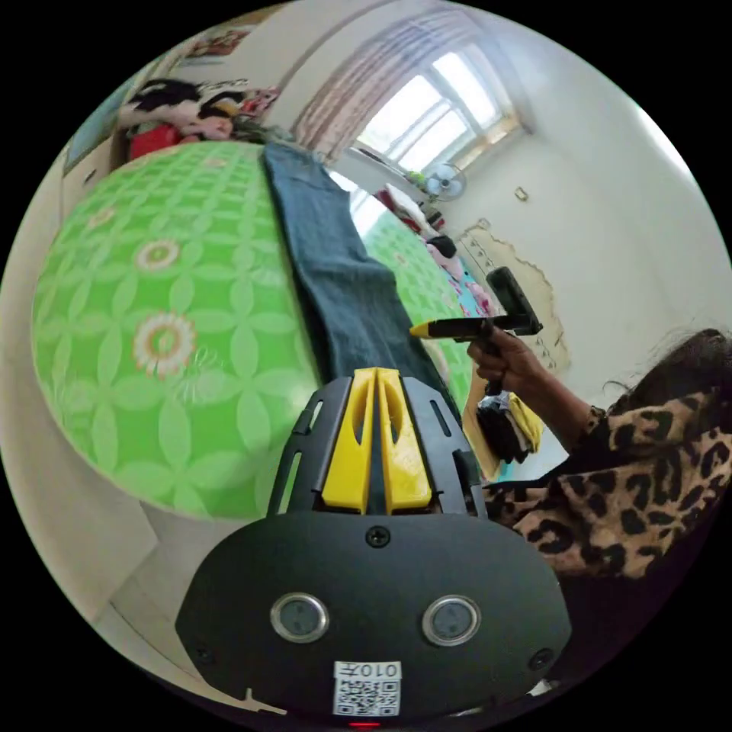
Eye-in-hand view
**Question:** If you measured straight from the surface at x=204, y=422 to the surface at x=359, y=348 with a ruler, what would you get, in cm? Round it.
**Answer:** 23 cm

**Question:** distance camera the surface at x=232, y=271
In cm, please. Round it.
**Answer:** Estimated at 25 cm.

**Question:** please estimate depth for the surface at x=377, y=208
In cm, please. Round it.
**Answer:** Estimated at 74 cm.

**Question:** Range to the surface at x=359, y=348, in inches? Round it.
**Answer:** Maybe 13 in.

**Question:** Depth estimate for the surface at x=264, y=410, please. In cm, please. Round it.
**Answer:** It's about 21 cm away.

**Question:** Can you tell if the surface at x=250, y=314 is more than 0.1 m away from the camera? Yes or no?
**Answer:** yes

